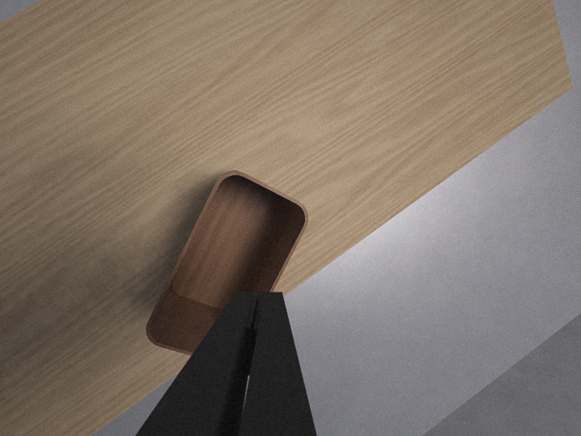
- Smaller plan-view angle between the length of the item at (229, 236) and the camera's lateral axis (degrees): 62
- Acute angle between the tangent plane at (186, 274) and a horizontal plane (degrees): 0
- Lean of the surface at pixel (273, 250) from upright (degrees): 0
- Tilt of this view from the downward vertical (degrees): 17
